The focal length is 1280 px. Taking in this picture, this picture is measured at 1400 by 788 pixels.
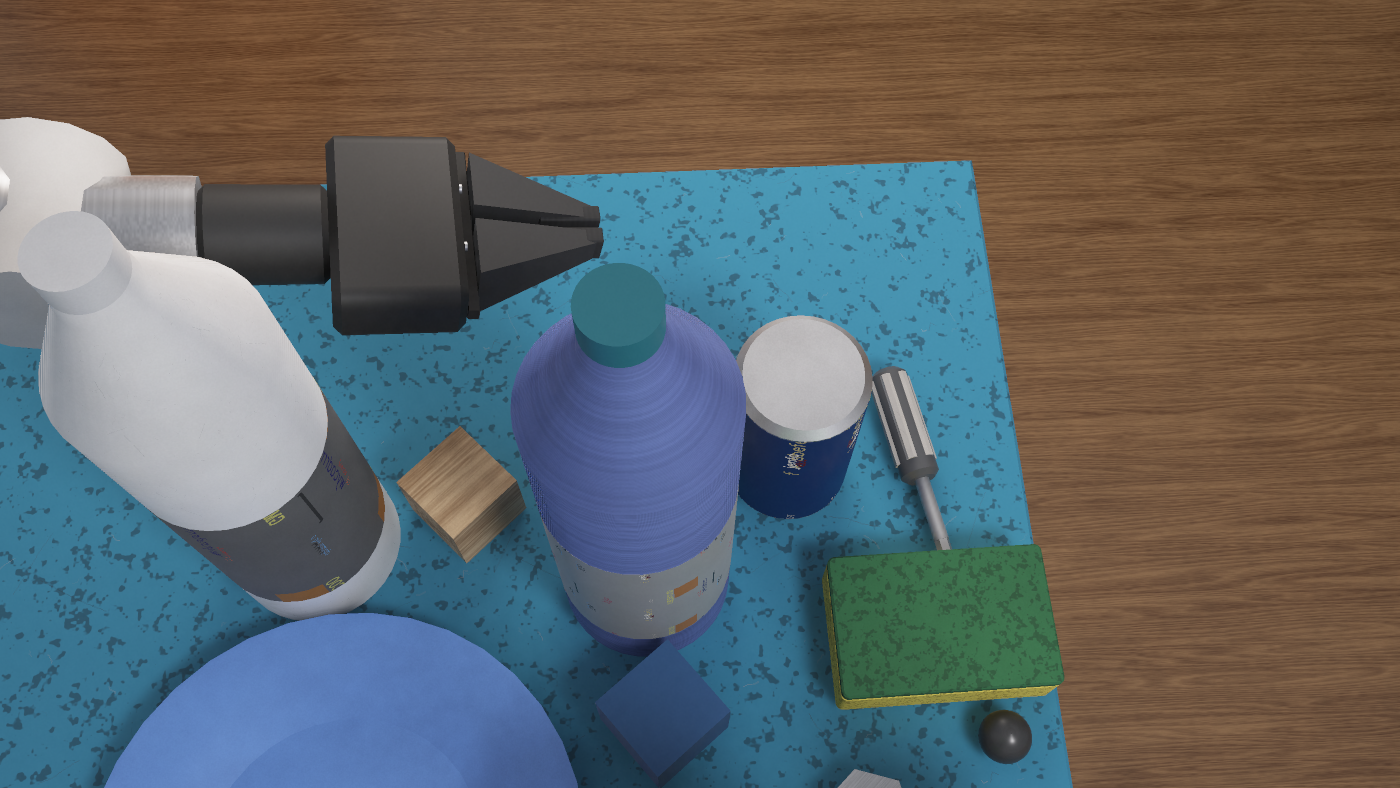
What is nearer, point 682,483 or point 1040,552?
point 682,483

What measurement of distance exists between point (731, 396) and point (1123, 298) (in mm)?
1340

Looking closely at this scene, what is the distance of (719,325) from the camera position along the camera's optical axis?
2.470 ft

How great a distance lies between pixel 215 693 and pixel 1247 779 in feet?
3.94

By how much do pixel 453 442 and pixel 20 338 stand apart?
20.8cm

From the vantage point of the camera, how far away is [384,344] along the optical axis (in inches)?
29.37

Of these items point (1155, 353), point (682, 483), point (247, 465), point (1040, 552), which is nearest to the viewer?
point (682, 483)

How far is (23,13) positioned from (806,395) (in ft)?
5.64

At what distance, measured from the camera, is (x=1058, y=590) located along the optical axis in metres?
1.52

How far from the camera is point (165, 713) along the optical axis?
2.102 ft

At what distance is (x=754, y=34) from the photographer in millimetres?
1857

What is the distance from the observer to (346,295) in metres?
0.59

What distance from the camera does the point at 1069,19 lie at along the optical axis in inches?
73.72

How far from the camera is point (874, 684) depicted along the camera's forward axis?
63.5cm

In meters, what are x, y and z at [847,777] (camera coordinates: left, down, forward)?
(-0.072, 0.188, 0.630)

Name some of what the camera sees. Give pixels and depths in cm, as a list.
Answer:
- sponge [940, 626]: 64.7 cm
- bottle [207, 417]: 46.5 cm

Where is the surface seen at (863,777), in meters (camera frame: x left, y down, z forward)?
(-0.080, 0.188, 0.630)

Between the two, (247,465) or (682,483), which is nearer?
(682,483)
